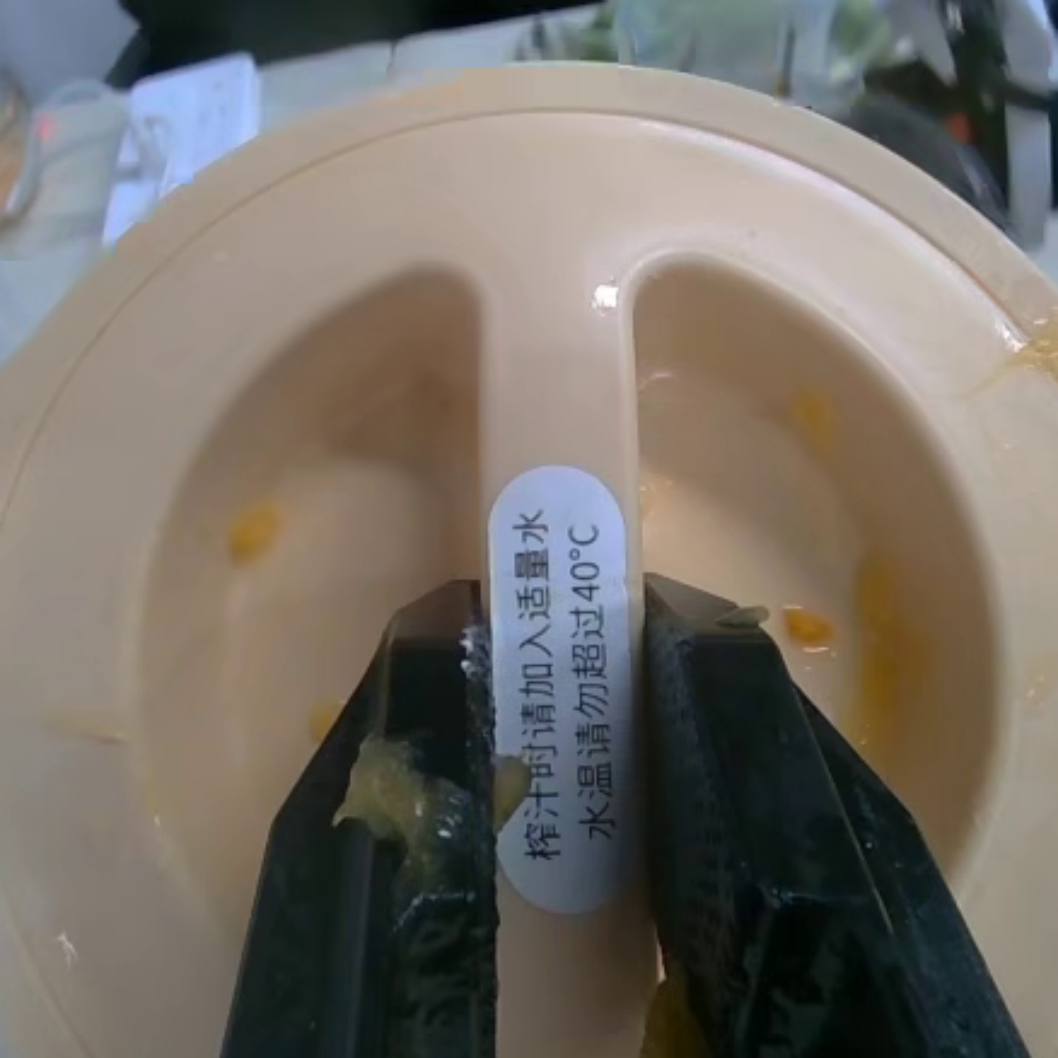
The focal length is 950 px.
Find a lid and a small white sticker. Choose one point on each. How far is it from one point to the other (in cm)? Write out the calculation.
Lid: at (665, 283), depth ~ 10.8 cm
Small white sticker: at (564, 687), depth ~ 8.5 cm
Gap in the image plane ~ 4.5 cm
Depth gap = 10.8 - 8.5 = 2.3 cm
Distance = sqrt(gap in the image plane**2 + depth gap**2) = sqrt(4.5**2 + 2.3**2) = 5.1 cm
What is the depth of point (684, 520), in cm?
11.6
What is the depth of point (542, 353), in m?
0.099
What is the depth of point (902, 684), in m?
0.103
